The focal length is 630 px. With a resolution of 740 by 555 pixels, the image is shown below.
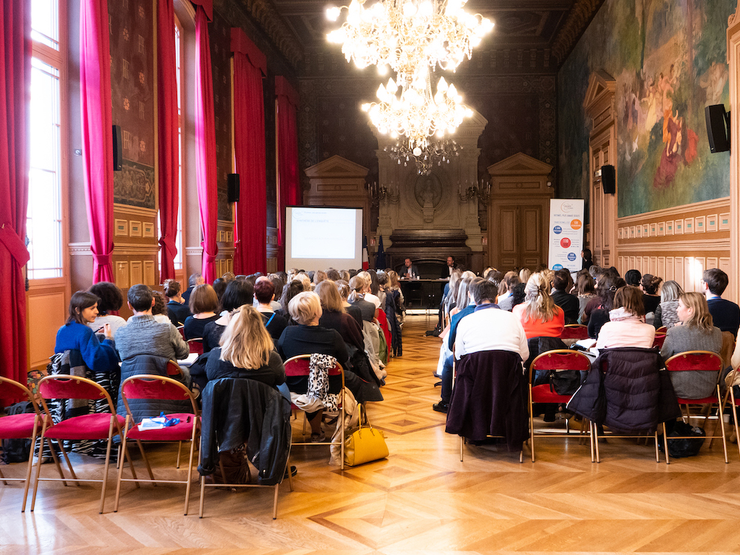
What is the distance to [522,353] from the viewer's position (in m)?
4.21

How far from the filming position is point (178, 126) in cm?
919

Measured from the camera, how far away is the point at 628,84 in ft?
35.0

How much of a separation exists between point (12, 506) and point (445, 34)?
6144 mm

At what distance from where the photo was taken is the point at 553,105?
1666cm

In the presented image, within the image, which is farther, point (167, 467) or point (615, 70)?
point (615, 70)

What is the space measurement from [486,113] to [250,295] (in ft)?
44.5

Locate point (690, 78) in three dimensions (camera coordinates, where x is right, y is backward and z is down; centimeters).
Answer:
(417, -815, -259)

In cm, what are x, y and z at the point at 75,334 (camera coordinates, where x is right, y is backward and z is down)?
(-186, -404, 36)

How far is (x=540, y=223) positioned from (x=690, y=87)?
874cm

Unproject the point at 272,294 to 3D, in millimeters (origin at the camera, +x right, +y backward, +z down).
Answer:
(-732, -4811, 128)

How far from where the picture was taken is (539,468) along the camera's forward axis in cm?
405

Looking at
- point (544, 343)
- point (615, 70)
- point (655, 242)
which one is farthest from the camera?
point (615, 70)

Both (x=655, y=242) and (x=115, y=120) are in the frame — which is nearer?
(x=115, y=120)

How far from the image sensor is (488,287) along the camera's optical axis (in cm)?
445

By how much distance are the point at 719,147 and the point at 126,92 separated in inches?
274

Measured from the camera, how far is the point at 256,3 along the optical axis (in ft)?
42.7

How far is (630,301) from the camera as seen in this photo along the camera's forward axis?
4095 millimetres

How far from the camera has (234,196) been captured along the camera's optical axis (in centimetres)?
1184

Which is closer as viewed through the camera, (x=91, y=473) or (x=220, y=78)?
(x=91, y=473)

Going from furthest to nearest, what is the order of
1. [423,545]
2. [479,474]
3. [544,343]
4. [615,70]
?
[615,70] → [544,343] → [479,474] → [423,545]

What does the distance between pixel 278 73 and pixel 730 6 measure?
34.6 feet

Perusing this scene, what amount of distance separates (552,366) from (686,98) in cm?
585
